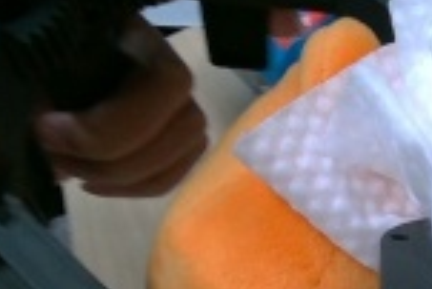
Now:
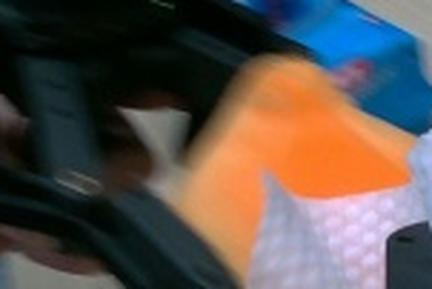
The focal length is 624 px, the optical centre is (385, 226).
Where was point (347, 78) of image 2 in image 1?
hidden
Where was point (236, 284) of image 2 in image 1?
moved
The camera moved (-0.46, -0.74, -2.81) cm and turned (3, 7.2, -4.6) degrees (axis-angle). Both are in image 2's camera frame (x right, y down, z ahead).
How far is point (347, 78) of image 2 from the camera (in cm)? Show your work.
In image 1: hidden, so can't triangulate
Depth ≈ 30.7 cm
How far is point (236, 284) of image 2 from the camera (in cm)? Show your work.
In image 1: it moved, so can't triangulate
Depth ≈ 13.3 cm
